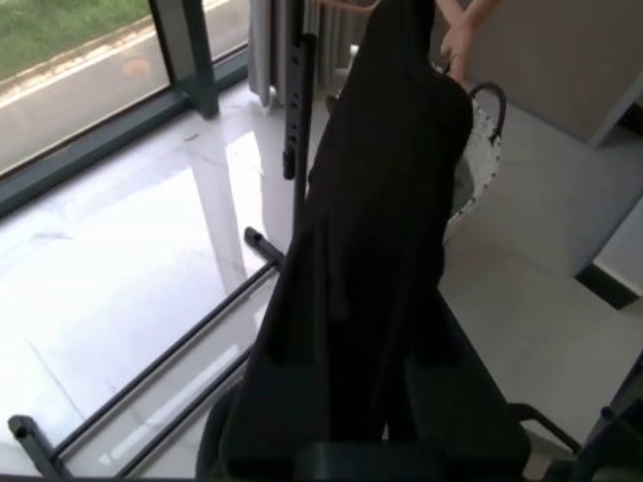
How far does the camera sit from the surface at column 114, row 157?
1.378 m
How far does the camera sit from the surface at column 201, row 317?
1.140 m
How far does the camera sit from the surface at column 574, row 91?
1.548 m
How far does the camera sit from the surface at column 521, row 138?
1.625 m
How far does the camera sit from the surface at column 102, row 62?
1.271 m
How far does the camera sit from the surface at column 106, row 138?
1.351 m
